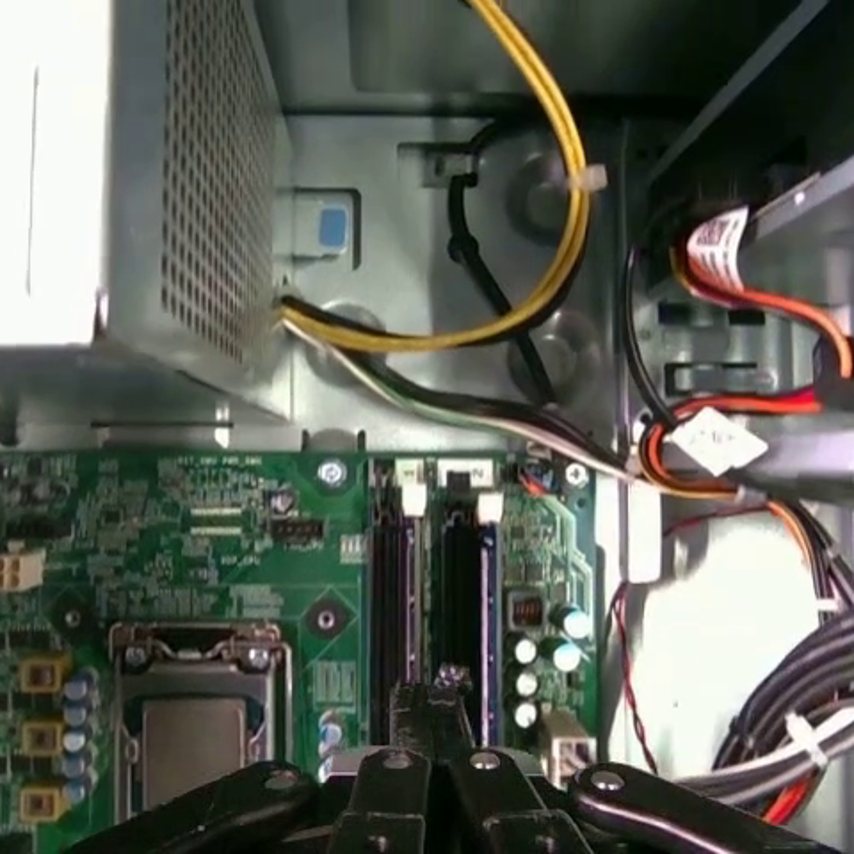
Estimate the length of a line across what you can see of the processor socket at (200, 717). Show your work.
True size ≈ 5.1 cm
Edge pixels: (114, 721), (290, 714)
Size in the image = sqrt((290 - 114)^2 + (721 - 714)^2) = 176 px
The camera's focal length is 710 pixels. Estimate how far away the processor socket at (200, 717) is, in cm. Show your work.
Depth = focal length * true size / size in the image = 710 * 5.1 / 176 = 20.6 cm
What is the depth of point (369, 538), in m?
0.209
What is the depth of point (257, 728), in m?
0.203
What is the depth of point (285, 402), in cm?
20.5
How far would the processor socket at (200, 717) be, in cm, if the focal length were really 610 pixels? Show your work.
Depth = focal length * true size / size in the image = 610 * 5.1 / 176 = 17.7 cm
